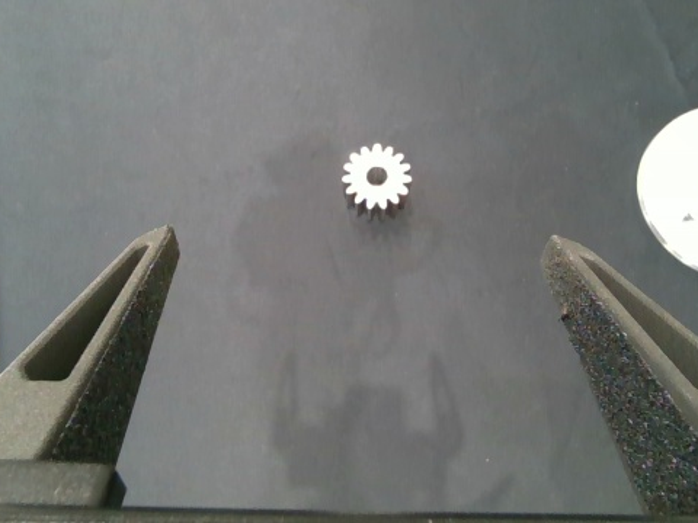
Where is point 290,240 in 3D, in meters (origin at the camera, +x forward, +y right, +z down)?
(0.374, -0.047, -0.017)

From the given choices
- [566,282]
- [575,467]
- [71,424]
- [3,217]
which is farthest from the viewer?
[3,217]

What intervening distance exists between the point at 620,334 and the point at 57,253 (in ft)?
1.331

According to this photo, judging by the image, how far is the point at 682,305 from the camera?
35.9 centimetres

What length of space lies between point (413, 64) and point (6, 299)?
391mm

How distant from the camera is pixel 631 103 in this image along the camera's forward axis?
0.394 m

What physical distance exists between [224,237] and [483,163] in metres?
0.216

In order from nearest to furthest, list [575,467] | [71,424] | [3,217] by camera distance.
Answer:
[71,424] < [575,467] < [3,217]

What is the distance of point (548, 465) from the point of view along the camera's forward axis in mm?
337

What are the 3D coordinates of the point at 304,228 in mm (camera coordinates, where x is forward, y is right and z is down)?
(376, -36, -26)

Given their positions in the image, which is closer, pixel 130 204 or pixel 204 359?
pixel 204 359

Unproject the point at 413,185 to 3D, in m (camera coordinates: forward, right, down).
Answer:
(0.382, 0.051, -0.061)

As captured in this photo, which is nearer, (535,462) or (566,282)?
(566,282)

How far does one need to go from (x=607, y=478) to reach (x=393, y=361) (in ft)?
0.543

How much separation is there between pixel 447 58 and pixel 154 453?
0.395m

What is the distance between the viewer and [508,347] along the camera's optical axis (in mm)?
354

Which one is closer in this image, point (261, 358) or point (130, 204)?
point (261, 358)

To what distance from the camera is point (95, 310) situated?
0.296 ft

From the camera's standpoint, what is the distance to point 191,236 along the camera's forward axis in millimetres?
376

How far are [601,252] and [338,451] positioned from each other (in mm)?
248

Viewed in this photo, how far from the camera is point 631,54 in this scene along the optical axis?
40.3cm

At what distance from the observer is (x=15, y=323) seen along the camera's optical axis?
14.27 inches

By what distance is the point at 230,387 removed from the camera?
13.84 inches
